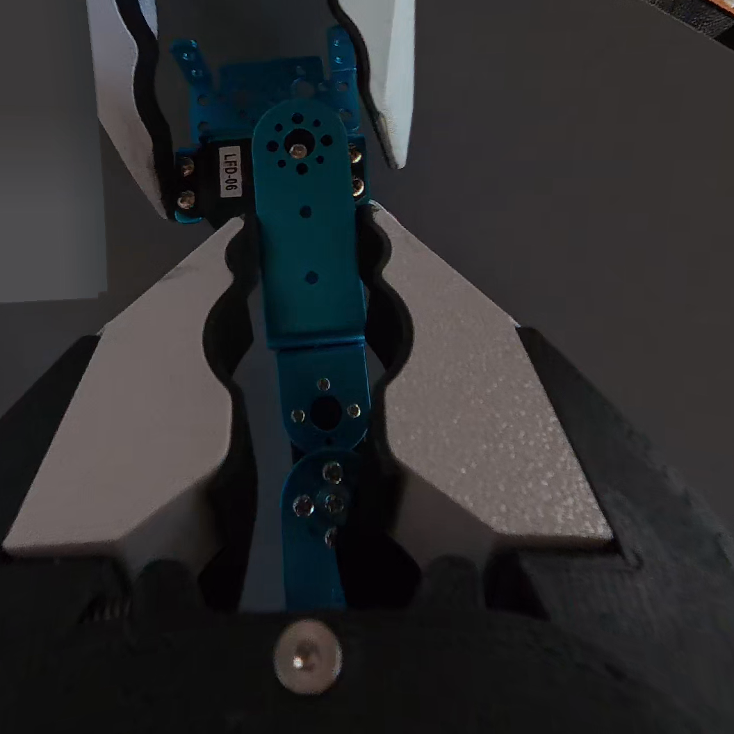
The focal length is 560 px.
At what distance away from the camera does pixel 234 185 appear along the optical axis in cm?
14.8

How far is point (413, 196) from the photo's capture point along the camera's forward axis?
19.6cm

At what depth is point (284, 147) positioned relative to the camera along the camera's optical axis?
5.42 inches

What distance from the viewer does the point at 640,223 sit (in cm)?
20.0

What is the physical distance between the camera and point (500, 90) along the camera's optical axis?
19.2 centimetres

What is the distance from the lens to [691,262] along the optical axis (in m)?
0.202

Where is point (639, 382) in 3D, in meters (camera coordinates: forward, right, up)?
(0.206, 0.093, -0.002)

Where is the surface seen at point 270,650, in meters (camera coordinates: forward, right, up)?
(0.056, -0.009, -0.025)

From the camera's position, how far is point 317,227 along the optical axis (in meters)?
0.137

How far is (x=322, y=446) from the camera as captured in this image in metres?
0.144

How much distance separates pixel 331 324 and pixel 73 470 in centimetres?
7.6

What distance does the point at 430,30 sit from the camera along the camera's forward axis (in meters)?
0.189

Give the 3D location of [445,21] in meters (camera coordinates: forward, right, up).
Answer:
(0.188, 0.028, 0.127)
